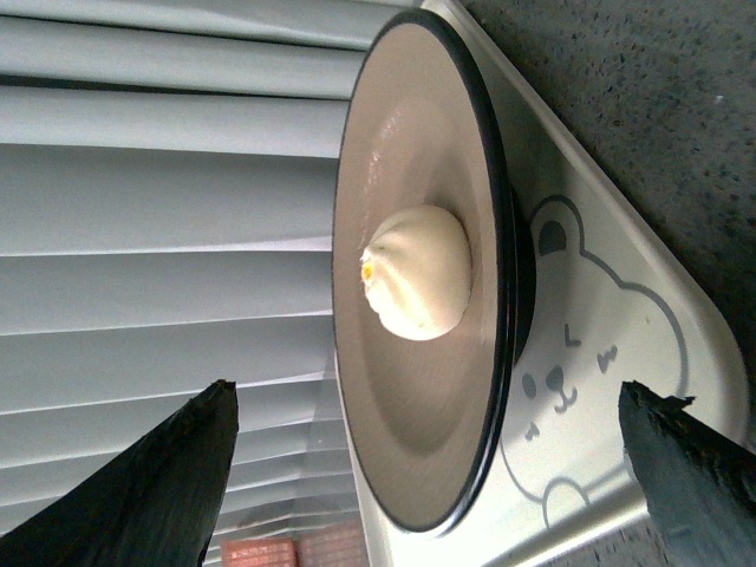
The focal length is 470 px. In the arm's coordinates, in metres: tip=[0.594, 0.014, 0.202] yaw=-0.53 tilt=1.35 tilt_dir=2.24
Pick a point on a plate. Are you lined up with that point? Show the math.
Plate: pixel (423, 402)
Going straight down, the gripper lands at: (686, 372)
Offset right in the picture ≈ -0.116 m
Offset up in the picture ≈ -0.053 m
Picture right, in the arm's axes = (cos(yaw), sin(yaw)) = (cos(-0.53), sin(-0.53)) = (0.863, -0.506)
Picture up, in the arm's axes = (-sin(yaw), cos(yaw)) = (0.506, 0.863)
Move = offset right * picture right + offset up * picture up = -0.116 * (0.863, -0.506) + (-0.053) * (0.506, 0.863) = (-0.127, 0.013) m
Target = tip + move = (0.594, 0.014) + (-0.127, 0.013) = (0.467, 0.027) m
Length of the move = sqrt((-0.127)^2 + 0.013^2) = 0.128 m
Lined up (within 0.02 m)? 0.128 >= 0.02, so no
